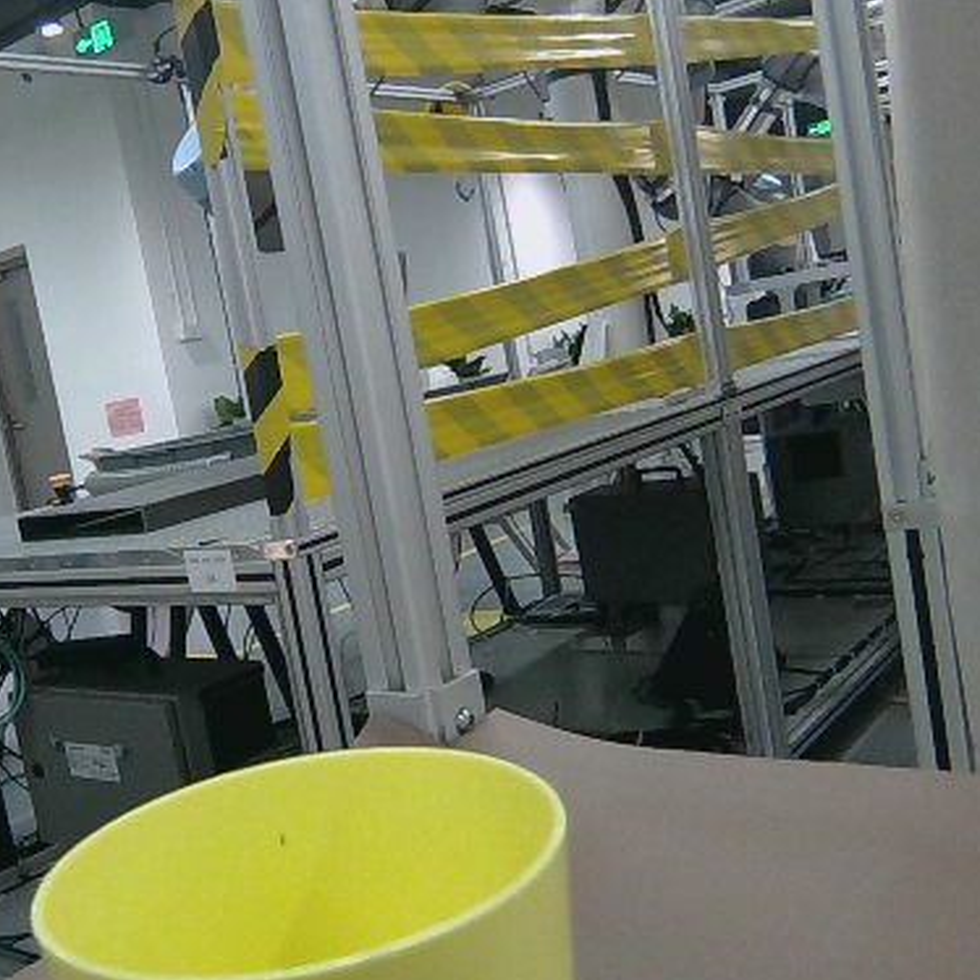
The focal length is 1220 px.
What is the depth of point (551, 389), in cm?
181.8
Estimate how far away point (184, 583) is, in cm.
146.3
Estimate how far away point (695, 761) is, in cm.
40.7
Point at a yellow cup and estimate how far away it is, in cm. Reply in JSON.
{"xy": [323, 939], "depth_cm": 19.3}
